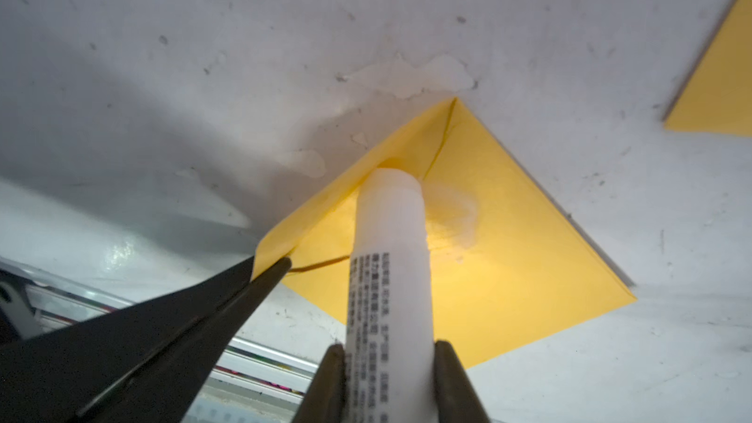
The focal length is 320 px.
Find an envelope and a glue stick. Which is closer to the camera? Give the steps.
Envelope: at (501, 277), depth ≈ 13.1 cm
Glue stick: at (390, 277), depth ≈ 8.6 cm
Compare the depths: 8.6 < 13.1
Closer to the camera: glue stick
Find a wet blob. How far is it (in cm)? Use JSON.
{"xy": [453, 208], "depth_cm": 11.4}
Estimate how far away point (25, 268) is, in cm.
16.4
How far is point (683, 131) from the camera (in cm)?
9.1
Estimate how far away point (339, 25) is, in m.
0.09
